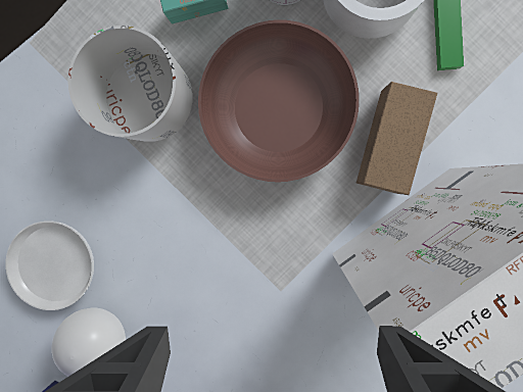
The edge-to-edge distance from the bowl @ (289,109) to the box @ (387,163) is 2.1 centimetres.
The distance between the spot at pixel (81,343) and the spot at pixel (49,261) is 10.7 centimetres.
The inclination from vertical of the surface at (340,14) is 0°.
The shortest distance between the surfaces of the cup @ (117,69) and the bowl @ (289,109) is 1.4 centimetres.
